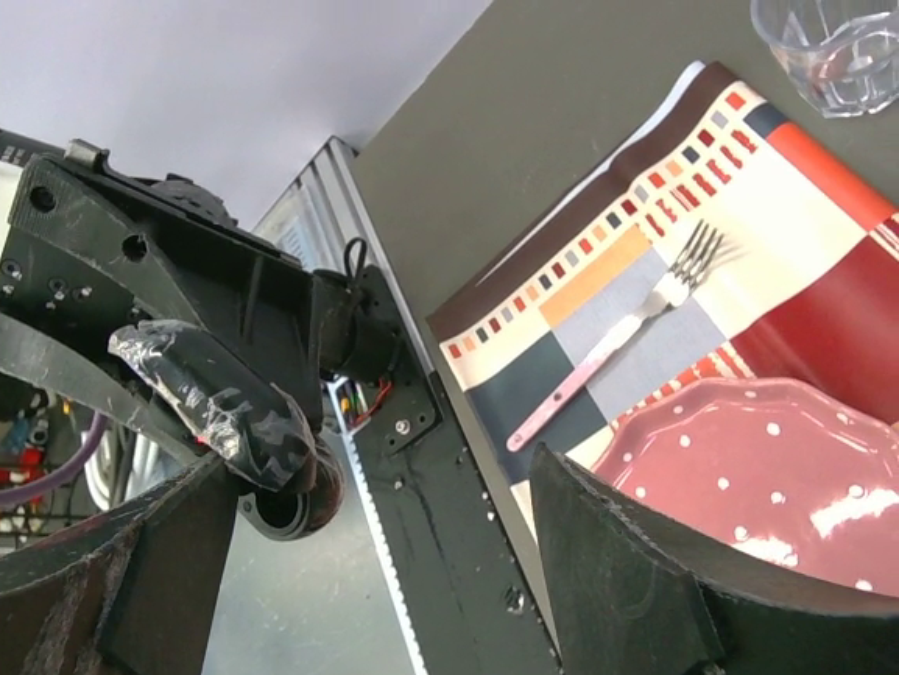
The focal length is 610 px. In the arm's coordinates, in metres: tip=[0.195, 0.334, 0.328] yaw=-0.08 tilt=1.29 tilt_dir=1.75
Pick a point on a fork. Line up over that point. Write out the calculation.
Fork: pixel (689, 268)
Spot straight below the gripper: (717, 532)
Gap right in the image ≈ 0.009 m (as if seen from straight overhead; perspective puts the point's pixel left of the landing spot)
Gap up in the image ≈ 0.176 m
Image right, in the arm's axes = (cos(yaw), sin(yaw)) = (cos(-0.08), sin(-0.08)) = (0.997, -0.080)
Image up, in the arm's axes = (-sin(yaw), cos(yaw)) = (0.080, 0.997)
Move = gap right × image right + gap up × image up = 0.009 × (0.997, -0.080) + 0.176 × (0.080, 0.997) = (0.023, 0.175) m
Target = tip + move = (0.195, 0.334) + (0.023, 0.175) = (0.218, 0.509) m
Length of the move = √(0.023² + 0.175²) = 0.177 m
Lined up before the move (within 0.02 m)? 0.177 ≥ 0.02, so no
